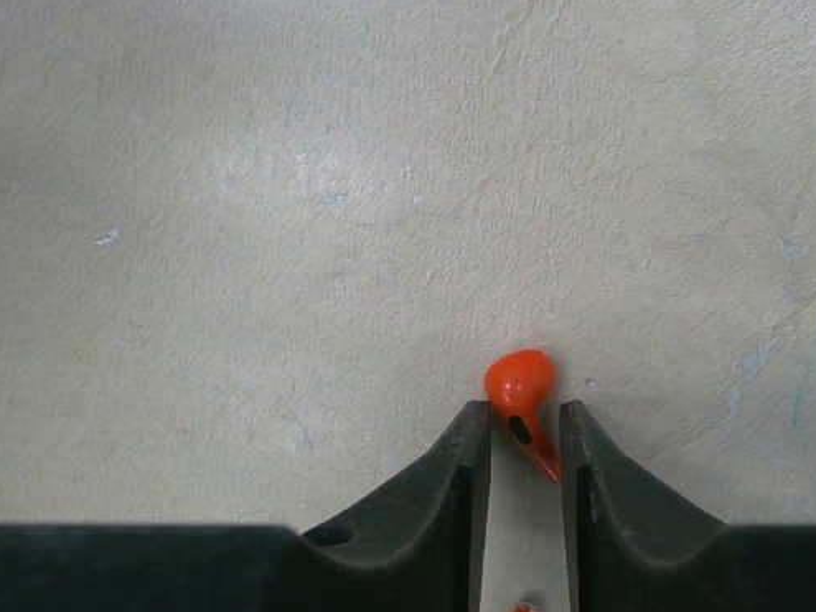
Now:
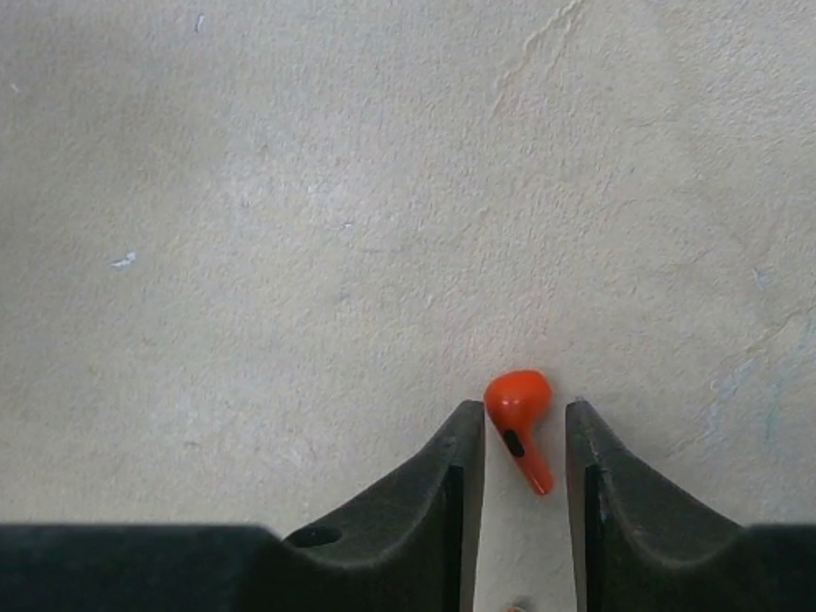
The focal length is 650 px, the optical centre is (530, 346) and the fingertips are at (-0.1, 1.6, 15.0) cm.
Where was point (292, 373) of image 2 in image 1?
[285, 356]
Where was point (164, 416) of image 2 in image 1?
[153, 402]
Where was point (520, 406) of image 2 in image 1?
[526, 389]
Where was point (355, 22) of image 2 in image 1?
out of view
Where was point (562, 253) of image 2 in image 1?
[570, 223]
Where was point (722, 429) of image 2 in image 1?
[745, 413]
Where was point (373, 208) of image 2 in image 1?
[366, 178]
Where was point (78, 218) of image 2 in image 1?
[57, 194]
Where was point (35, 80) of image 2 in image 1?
[6, 46]
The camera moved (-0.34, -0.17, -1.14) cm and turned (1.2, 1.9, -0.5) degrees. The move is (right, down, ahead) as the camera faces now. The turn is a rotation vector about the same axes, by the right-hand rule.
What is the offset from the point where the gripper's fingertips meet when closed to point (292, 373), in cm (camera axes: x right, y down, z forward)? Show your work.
Match in image 1: (285, 356)
Lens distortion: small
With the camera's turn undone = (285, 356) rotated by (-1.2, -1.9, 0.5) degrees = (260, 368)
Shift in x = 260 - 292 = -32 px
Pixels from centre = 260 - 530 = -270 px
Depth = (focal length * move right - pixels from centre * move ahead) / shift = (650 * (-0.34) - (-270) * (-1.14)) / (-32) = (-221 - 307.8) / (-32) = -528.8 / (-32) = 16.5 cm
Right of the camera = (x - centre x) * depth / focal length = (292 - 530) * 16.5 / 650 = -6.0 cm
Down from the camera = (y - centre y) * depth / focal length = (373 - 346) * 16.5 / 650 = 0.7 cm
From the fingertips = (right, down, depth) - fingertips = (-6.0, 0.7, 16.5) - (-0.1, 1.6, 15.0) = (-5.9, -0.9, 1.5) cm
Between the fingers? no
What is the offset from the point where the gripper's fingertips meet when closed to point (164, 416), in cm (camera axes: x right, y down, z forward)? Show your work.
Match in image 1: (153, 402)
Lens distortion: small
With the camera's turn undone = (153, 402) rotated by (-1.2, -1.9, 0.5) degrees = (122, 414)
Shift in x = 122 - 164 = -42 px
Pixels from centre = 122 - 530 = -408 px
Depth = (focal length * move right - pixels from centre * move ahead) / shift = (650 * (-0.34) - (-408) * (-1.14)) / (-42) = (-221 - 465.12) / (-42) = -686.12 / (-42) = 16.3 cm
Right of the camera = (x - centre x) * depth / focal length = (164 - 530) * 16.3 / 650 = -9.2 cm
Down from the camera = (y - centre y) * depth / focal length = (416 - 346) * 16.3 / 650 = 1.8 cm
From the fingertips = (right, down, depth) - fingertips = (-9.2, 1.8, 16.3) - (-0.1, 1.6, 15.0) = (-9.1, 0.2, 1.3) cm
Between the fingers? no
